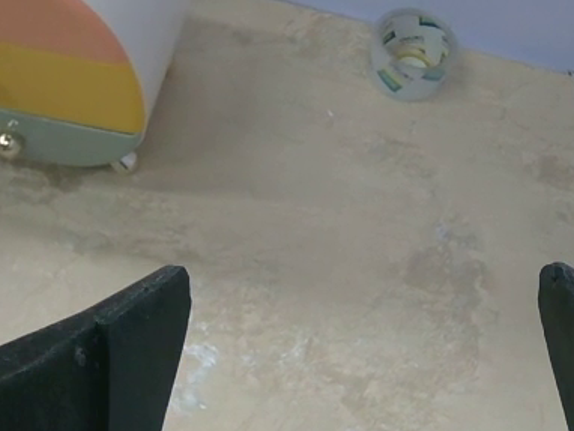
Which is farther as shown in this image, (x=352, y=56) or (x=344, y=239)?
(x=352, y=56)

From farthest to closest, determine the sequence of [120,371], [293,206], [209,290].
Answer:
[293,206] > [209,290] > [120,371]

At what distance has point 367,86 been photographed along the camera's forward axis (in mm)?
652

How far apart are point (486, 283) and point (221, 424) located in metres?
0.273

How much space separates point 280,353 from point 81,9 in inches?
11.96

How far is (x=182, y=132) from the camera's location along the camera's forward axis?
0.608 meters

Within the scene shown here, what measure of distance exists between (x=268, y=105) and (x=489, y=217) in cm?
25.8

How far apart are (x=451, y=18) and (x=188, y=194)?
1.208ft

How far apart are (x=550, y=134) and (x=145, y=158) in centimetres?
44.0

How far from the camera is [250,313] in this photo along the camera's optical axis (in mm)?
528

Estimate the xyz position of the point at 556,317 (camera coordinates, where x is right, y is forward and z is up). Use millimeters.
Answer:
(62, 130, -24)

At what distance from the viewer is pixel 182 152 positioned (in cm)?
59.7

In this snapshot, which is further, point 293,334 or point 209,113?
point 209,113

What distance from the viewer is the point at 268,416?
0.489 m

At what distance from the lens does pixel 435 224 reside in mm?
579

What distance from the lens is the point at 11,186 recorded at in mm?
569

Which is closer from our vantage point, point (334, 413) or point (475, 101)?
point (334, 413)

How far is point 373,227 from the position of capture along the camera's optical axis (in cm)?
57.4

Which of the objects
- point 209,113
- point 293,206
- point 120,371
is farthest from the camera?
point 209,113

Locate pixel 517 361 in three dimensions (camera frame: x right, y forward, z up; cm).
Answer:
(21.1, 51.9, -13.4)

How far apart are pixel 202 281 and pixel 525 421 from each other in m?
0.311

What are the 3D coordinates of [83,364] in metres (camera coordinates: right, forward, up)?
(-0.032, 0.100, -0.024)

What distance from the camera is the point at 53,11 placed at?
0.388 m
